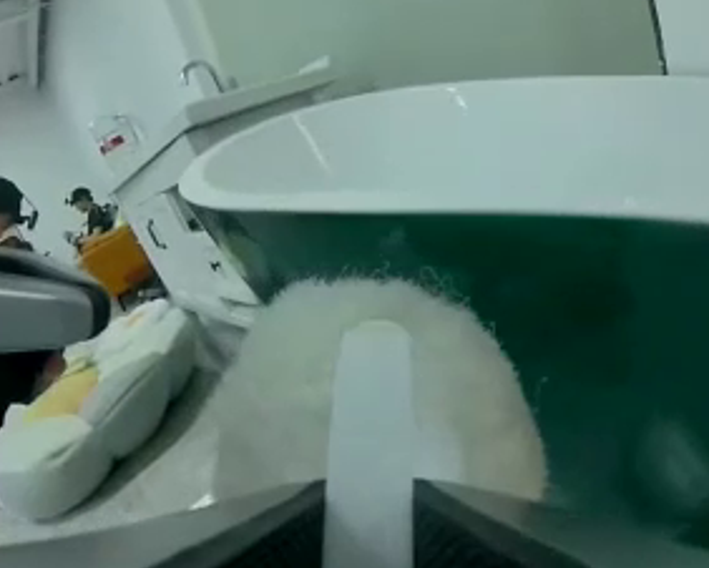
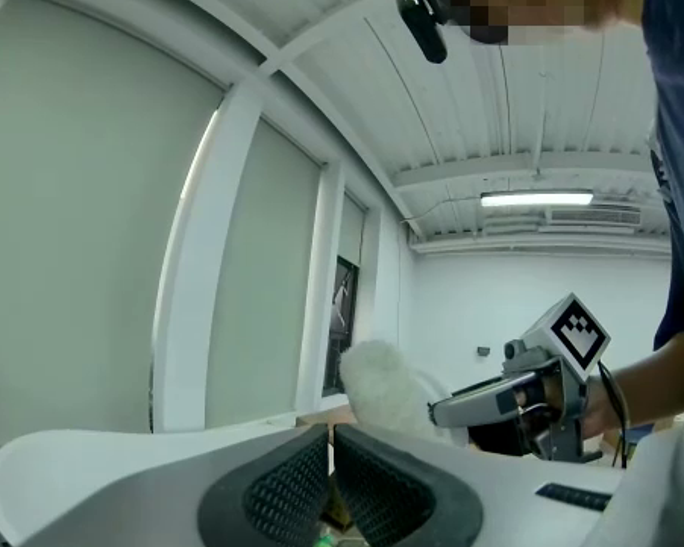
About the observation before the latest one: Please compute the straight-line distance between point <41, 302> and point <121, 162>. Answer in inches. 94.7 inches.
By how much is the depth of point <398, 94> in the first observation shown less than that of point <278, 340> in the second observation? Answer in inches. 27.6 inches.
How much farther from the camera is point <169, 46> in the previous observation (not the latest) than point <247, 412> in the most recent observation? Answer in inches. 8.5 inches.
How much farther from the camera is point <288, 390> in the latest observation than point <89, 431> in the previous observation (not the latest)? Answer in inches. 24.7 inches.
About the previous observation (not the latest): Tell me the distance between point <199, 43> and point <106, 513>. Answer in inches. 64.6 inches.
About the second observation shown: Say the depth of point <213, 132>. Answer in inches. 41.3 inches.
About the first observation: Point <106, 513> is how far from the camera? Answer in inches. 32.1 inches.
